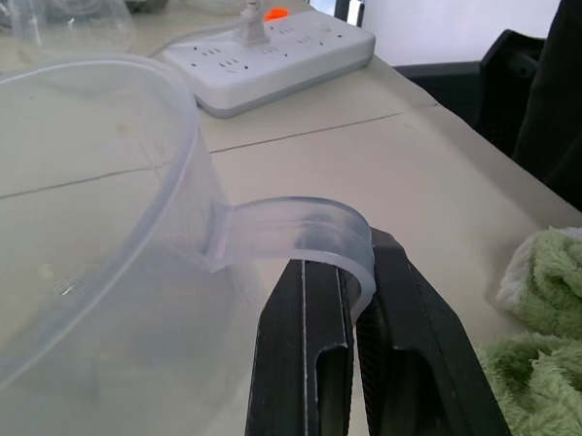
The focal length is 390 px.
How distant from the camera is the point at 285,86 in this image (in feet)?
1.097

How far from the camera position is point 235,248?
0.074 metres

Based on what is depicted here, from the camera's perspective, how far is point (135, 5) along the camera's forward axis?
41.6cm

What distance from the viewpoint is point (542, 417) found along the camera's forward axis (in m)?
0.120

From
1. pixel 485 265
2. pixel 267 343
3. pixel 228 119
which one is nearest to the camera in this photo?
pixel 267 343

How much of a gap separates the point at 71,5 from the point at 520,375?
41.4 cm

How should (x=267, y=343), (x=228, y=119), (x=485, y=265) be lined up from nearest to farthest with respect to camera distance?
(x=267, y=343), (x=485, y=265), (x=228, y=119)

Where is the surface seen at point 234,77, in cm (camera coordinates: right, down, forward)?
(-4.4, -10.9, 29.8)

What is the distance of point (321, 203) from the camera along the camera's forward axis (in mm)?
80

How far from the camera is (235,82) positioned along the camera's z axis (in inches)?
11.61

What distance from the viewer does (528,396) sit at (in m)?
0.128

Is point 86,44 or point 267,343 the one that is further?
point 86,44

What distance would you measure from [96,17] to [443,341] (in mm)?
408

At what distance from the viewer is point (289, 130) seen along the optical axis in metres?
0.296

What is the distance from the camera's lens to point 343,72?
374 millimetres

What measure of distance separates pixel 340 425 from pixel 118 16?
430 mm

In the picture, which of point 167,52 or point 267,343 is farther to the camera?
point 167,52

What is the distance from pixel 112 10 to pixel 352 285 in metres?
0.411

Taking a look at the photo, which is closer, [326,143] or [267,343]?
[267,343]

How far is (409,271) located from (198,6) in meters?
0.469

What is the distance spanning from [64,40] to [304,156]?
0.246 meters

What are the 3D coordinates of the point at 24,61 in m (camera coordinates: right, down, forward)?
(-0.224, -0.132, 0.319)

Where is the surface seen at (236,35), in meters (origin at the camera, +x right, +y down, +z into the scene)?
(-0.048, -0.162, 0.342)
